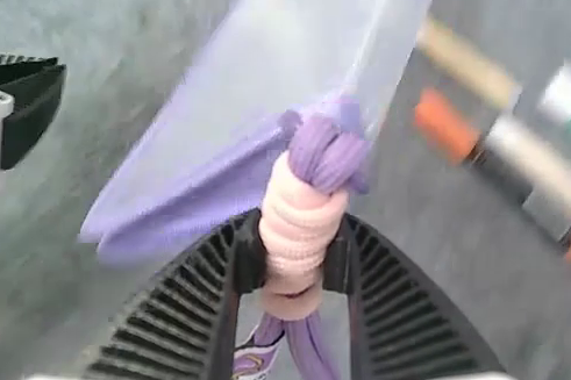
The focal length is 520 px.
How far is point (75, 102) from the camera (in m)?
0.312
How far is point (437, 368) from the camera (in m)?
0.083
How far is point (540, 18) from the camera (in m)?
0.329
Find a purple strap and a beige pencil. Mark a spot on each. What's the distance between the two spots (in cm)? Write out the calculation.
Purple strap: at (262, 360), depth ≈ 13.5 cm
Beige pencil: at (463, 58), depth ≈ 32.1 cm
Gap across the image ≈ 14.5 cm
Depth gap = 32.1 - 13.5 = 18.6 cm
Straight-line distance = √(gap across the image² + depth gap²) = √(14.5² + 18.6²) = 23.6 cm
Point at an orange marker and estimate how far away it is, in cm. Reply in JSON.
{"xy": [497, 169], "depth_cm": 30.2}
